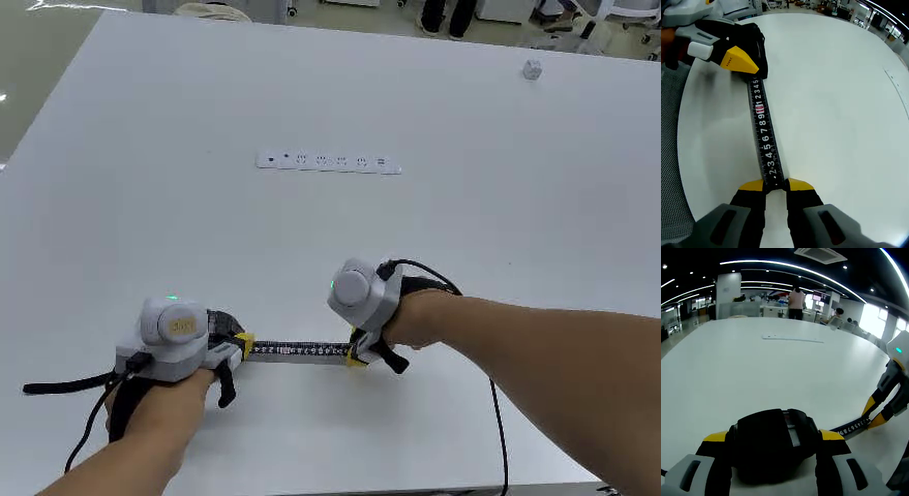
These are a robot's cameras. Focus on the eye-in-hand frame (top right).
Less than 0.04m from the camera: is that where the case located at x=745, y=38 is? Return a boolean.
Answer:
False
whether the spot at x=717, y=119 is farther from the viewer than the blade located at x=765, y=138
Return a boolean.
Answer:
True
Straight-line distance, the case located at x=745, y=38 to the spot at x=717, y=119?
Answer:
~0.125m
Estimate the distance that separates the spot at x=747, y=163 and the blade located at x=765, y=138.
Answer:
~0.042m
